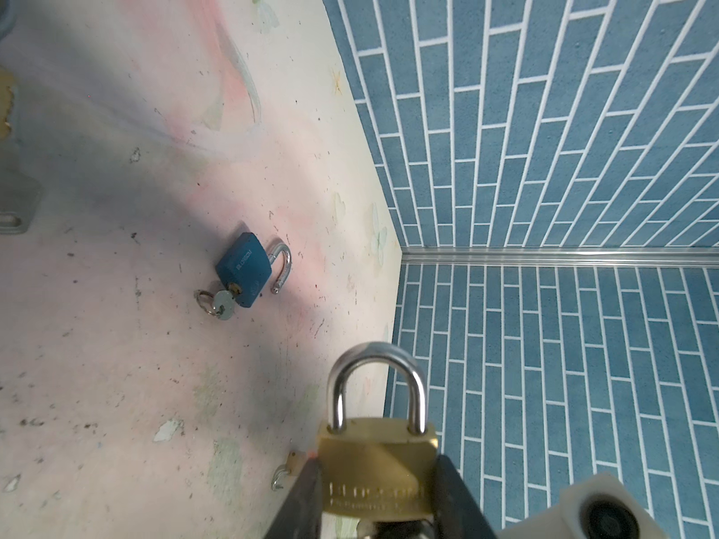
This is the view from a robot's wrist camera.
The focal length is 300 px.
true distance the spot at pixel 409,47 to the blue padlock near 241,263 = 0.35 m
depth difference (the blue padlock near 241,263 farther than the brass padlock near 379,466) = 0.12 m
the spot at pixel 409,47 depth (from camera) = 0.40 m
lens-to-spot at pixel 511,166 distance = 0.53 m
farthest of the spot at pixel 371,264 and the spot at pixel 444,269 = The spot at pixel 444,269
